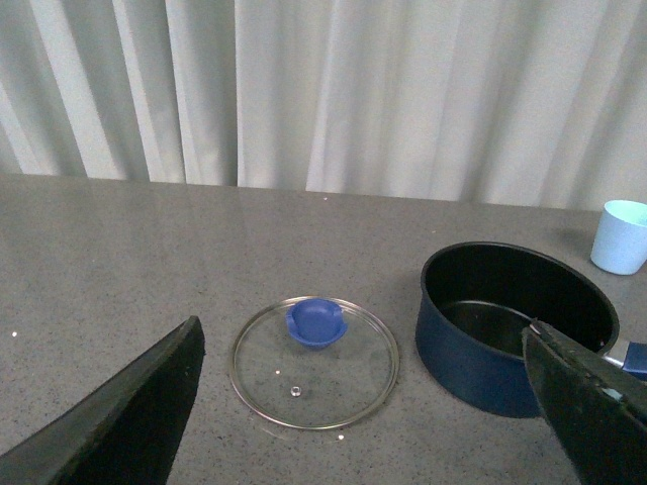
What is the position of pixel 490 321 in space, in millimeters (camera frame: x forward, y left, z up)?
(455, -191, -83)

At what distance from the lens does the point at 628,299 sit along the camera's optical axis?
1.649ft

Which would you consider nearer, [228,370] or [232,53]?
[228,370]

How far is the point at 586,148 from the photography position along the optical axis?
671 millimetres

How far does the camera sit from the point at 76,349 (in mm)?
416

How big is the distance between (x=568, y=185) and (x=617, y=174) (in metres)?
0.072

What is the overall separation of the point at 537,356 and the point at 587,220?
0.715 metres

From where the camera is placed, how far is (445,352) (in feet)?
1.169

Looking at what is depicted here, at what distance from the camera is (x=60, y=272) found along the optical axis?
530mm

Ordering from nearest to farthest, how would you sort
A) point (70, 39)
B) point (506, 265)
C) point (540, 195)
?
point (506, 265), point (70, 39), point (540, 195)

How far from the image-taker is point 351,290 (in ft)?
1.661

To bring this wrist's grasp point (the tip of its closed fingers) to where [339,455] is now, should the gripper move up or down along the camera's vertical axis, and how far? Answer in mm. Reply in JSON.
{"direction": "down", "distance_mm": 145}

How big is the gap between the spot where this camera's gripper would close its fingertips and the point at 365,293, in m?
0.403

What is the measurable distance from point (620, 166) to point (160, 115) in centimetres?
78.6

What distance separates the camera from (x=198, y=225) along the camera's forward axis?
0.640 meters

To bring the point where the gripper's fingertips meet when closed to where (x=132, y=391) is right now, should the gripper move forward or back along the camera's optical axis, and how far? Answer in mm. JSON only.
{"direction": "back", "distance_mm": 30}

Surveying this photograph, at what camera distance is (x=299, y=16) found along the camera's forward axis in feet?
1.984

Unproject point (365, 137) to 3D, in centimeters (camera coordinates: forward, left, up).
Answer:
(70.7, -7.5, 19.4)

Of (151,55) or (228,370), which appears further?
(151,55)

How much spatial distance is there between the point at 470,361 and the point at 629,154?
0.558 m

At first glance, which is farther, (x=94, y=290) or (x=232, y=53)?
(x=232, y=53)

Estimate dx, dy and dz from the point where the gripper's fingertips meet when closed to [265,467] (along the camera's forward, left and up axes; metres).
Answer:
(0.211, 0.053, -0.149)

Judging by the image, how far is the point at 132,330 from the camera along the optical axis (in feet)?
1.442

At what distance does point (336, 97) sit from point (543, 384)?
2.033 feet

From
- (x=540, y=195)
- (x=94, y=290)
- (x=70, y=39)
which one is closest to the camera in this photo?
(x=94, y=290)

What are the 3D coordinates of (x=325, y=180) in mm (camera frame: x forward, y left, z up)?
(739, -5, 125)

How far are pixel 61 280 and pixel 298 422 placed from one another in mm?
374
